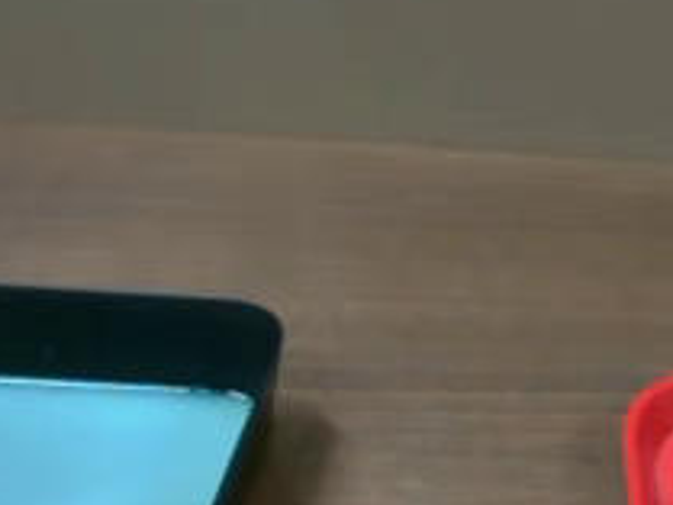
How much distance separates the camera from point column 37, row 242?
Around 531 millimeters

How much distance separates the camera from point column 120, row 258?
Around 512 millimeters

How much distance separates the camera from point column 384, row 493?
Around 361 millimeters

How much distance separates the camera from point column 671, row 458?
Around 364 millimeters

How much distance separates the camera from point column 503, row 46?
Around 583 millimeters

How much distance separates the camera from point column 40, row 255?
Around 518 millimeters

